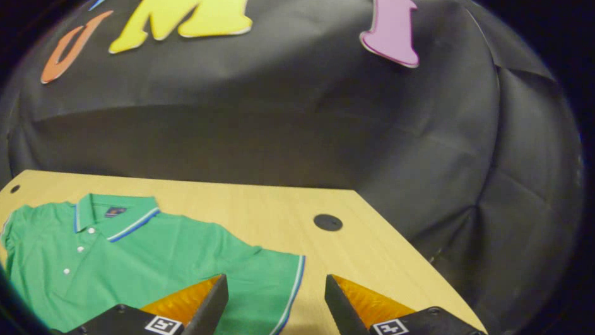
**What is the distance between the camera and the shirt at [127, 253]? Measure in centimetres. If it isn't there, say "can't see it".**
approx. 16.0 centimeters

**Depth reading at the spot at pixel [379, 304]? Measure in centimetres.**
approx. 8.4 centimeters

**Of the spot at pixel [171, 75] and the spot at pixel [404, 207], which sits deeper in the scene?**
the spot at pixel [404, 207]

